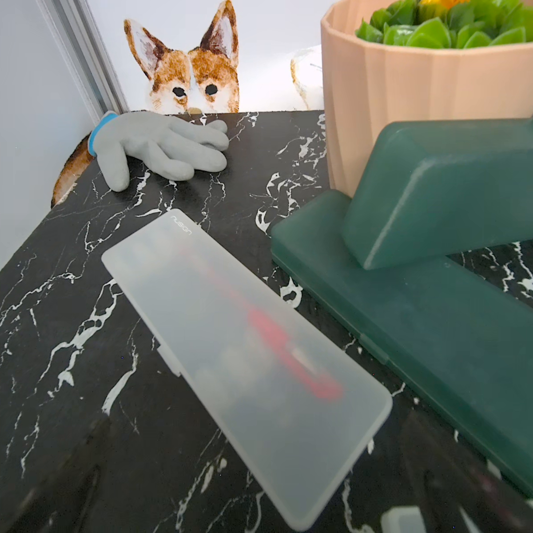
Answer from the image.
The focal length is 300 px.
(1) With respect to the gripper's fingertips, which is farther: the dark green case near (490, 370) or the frosted case near (245, 361)?
a. the dark green case
b. the frosted case
Solution: a. the dark green case
(2) How must the dark green case near (490, 370) translate in the camera frame (left/right, up/down, forward/back) to arrive where the grey glove near (163, 148) is?
a. left 207 millimeters; up 156 millimeters; forward 173 millimeters
b. left 207 millimeters; down 156 millimeters; forward 173 millimeters
c. right 207 millimeters; down 156 millimeters; forward 173 millimeters
d. right 207 millimeters; up 156 millimeters; forward 173 millimeters
Solution: a. left 207 millimeters; up 156 millimeters; forward 173 millimeters
